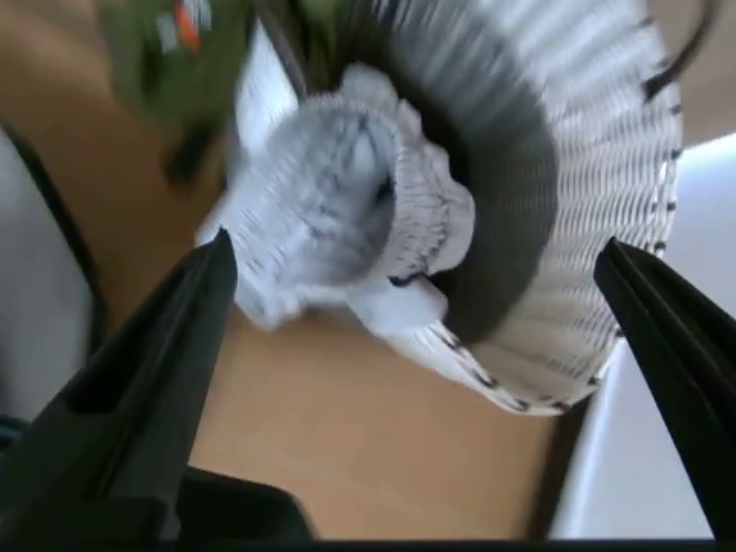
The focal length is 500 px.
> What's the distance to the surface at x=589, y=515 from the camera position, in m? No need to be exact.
0.82 metres or so.
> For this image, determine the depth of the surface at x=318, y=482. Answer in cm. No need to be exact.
Close to 70 centimetres.
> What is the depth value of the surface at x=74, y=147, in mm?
620 millimetres from the camera.
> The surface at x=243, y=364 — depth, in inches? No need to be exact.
About 26 inches.
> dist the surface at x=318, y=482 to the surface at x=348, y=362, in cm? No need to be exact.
approx 17 centimetres
